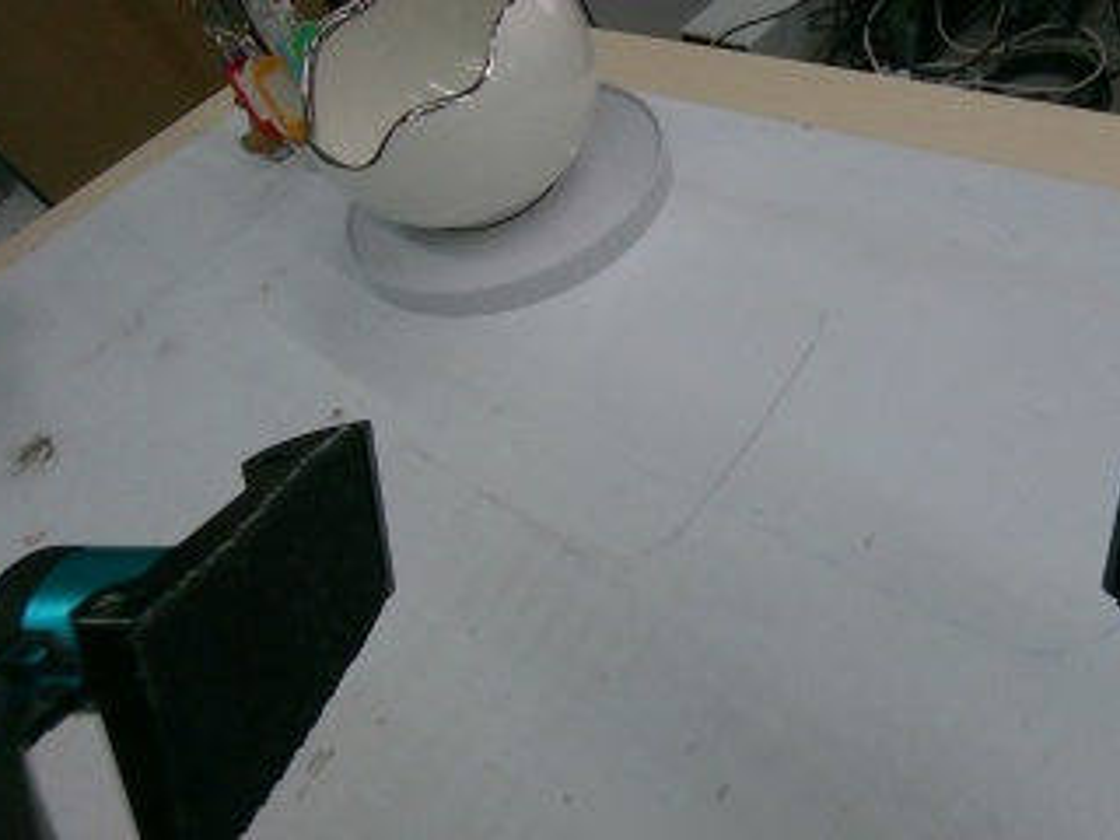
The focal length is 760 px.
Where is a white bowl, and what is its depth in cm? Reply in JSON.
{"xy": [456, 124], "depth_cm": 29.0}
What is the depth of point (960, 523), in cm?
24.0
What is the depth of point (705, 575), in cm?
24.7
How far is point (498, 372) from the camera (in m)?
0.32
